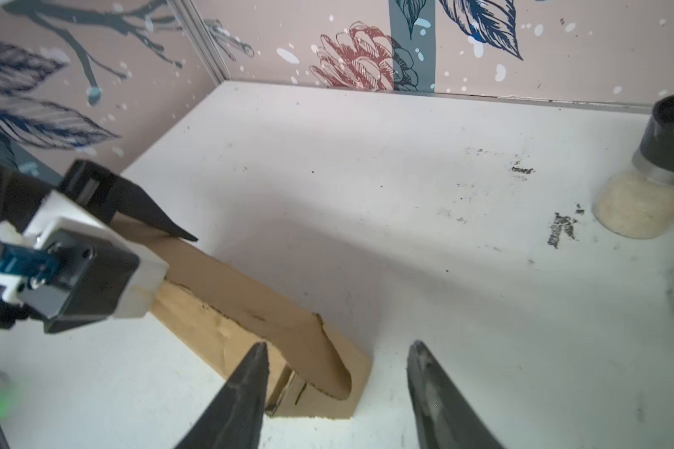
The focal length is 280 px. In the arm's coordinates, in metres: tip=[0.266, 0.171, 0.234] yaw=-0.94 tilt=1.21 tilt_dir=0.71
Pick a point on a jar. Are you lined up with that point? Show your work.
Jar: at (628, 216)
Where the gripper would land, going straight down: (386, 424)
Error right in the picture ≈ 0.268 m
Error up in the picture ≈ 0.148 m
Picture right, in the arm's axes = (cos(yaw), sin(yaw)) = (cos(-0.94), sin(-0.94)) = (0.590, -0.808)
Picture up, in the arm's axes = (-sin(yaw), cos(yaw)) = (0.808, 0.590)
Move = error right × picture right + error up × picture up = 0.268 × (0.590, -0.808) + 0.148 × (0.808, 0.590) = (0.278, -0.129) m
Target = tip + move = (0.266, 0.171) + (0.278, -0.129) = (0.544, 0.042) m
Distance to move = √(0.278² + (-0.129)²) = 0.306 m
Lined up (within 0.02 m)? 0.306 ≥ 0.02, so no
